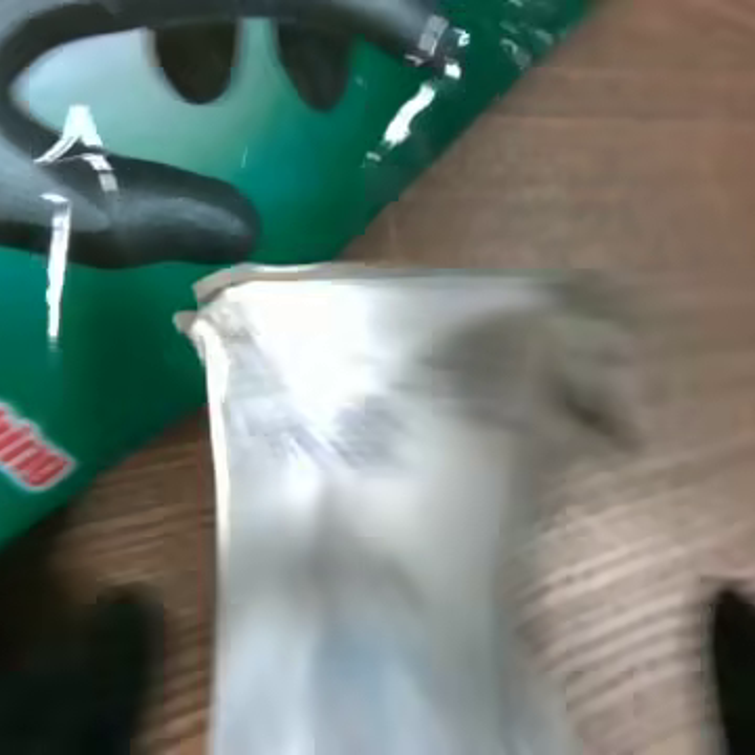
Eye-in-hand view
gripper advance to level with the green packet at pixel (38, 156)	3.6 centimetres.
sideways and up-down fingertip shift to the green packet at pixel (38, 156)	5.9 centimetres to the left, 5.7 centimetres up.
